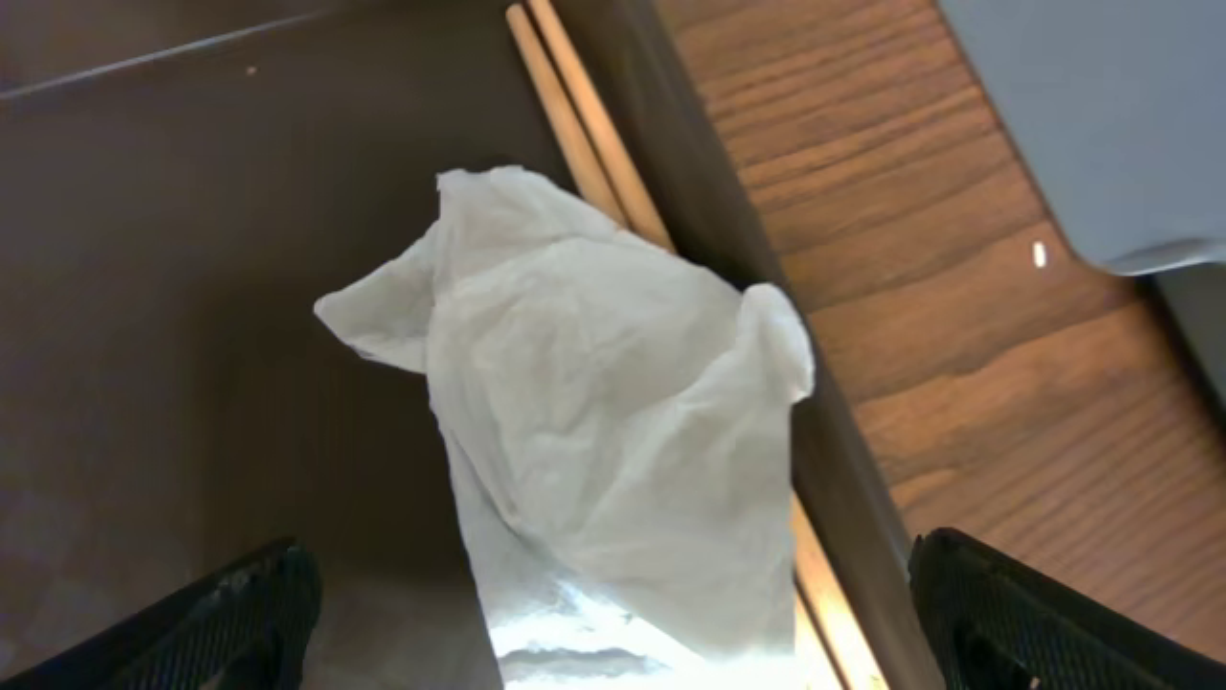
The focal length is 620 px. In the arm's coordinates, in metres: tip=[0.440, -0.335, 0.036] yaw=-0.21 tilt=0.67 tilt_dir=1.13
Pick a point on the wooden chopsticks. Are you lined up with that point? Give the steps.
Wooden chopsticks: pixel (573, 115)
Going straight down, the gripper lands at: (602, 556)
Error right in the image ≈ -0.004 m
Error up in the image ≈ 0.092 m
Image right, in the arm's axes = (cos(yaw), sin(yaw)) = (cos(-0.21), sin(-0.21)) = (0.978, -0.208)
Image up, in the arm's axes = (-sin(yaw), cos(yaw)) = (0.208, 0.978)
Move = error right · image right + error up · image up = -0.004 · (0.978, -0.208) + 0.092 · (0.208, 0.978) = (0.015, 0.091) m
Target = tip + move = (0.440, -0.335) + (0.015, 0.091) = (0.455, -0.244) m
Length of the move = √(0.015² + 0.091²) = 0.092 m
Lined up (within 0.02 m)? 0.092 ≥ 0.02, so no
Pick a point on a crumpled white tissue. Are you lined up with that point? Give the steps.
Crumpled white tissue: pixel (596, 422)
Going straight down, the gripper lands at: (602, 556)
Error right in the image ≈ -0.001 m
Error up in the image ≈ 0.023 m
Image right, in the arm's axes = (cos(yaw), sin(yaw)) = (cos(-0.21), sin(-0.21)) = (0.978, -0.208)
Image up, in the arm's axes = (-sin(yaw), cos(yaw)) = (0.208, 0.978)
Move = error right · image right + error up · image up = -0.001 · (0.978, -0.208) + 0.023 · (0.208, 0.978) = (0.004, 0.023) m
Target = tip + move = (0.440, -0.335) + (0.004, 0.023) = (0.444, -0.312) m
Length of the move = √(0.004² + 0.023²) = 0.023 m
Lined up (within 0.02 m)? 0.023 ≥ 0.02, so no
